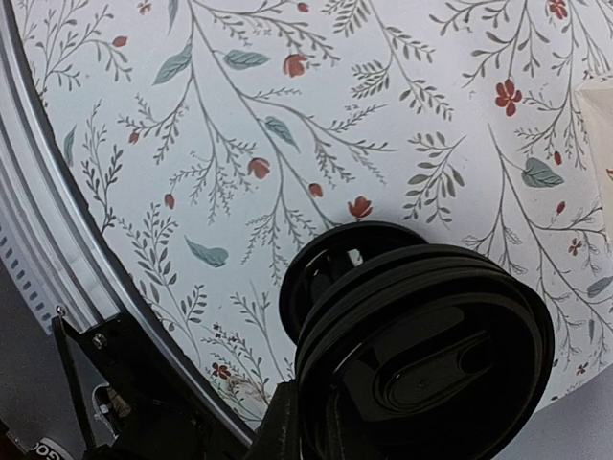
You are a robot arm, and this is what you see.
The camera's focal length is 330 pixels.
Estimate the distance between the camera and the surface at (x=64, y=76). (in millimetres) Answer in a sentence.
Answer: The picture puts the surface at (x=64, y=76) at a depth of 157 mm.
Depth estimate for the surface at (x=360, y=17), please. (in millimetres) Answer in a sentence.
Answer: The distance from the camera to the surface at (x=360, y=17) is 140 mm.
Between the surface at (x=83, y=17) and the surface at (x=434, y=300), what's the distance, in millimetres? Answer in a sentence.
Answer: The estimated distance from the surface at (x=434, y=300) to the surface at (x=83, y=17) is 243 mm.
